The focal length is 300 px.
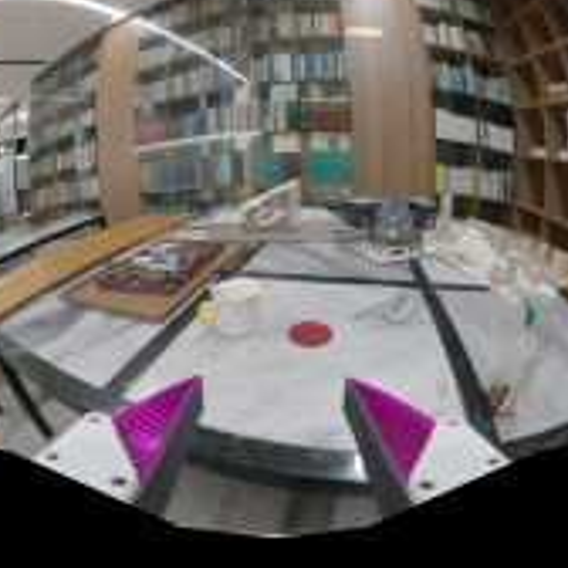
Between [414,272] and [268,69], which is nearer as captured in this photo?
[414,272]

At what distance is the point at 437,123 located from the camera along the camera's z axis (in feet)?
6.728

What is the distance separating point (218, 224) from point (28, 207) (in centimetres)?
459.1

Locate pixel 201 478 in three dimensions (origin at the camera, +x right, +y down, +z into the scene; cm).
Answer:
(-24.1, 58.9, 71.9)

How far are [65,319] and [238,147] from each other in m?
2.367

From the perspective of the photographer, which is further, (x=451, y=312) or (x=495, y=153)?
(x=495, y=153)

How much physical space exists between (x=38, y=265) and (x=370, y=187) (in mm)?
2526

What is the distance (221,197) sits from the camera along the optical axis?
2773mm

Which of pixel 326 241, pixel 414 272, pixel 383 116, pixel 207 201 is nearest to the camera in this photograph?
pixel 414 272

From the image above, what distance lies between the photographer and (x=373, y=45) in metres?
1.868

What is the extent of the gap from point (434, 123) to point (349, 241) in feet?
6.105

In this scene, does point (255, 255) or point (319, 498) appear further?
point (255, 255)

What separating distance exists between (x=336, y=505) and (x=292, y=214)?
3.500ft

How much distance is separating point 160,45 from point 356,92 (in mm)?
2175

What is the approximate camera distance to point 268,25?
1963 mm

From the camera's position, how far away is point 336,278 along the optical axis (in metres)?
0.852

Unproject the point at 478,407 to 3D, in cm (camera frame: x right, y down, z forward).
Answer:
(31.0, 20.0, 36.1)

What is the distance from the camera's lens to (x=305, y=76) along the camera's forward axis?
7.036 ft

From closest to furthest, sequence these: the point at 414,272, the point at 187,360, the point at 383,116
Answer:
the point at 187,360, the point at 414,272, the point at 383,116

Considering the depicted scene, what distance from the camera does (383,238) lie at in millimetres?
1012

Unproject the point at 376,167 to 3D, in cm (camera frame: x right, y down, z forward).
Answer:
(81.2, -99.8, 232.7)

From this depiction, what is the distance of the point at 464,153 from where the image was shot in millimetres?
2267

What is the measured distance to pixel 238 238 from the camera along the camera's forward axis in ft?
3.979
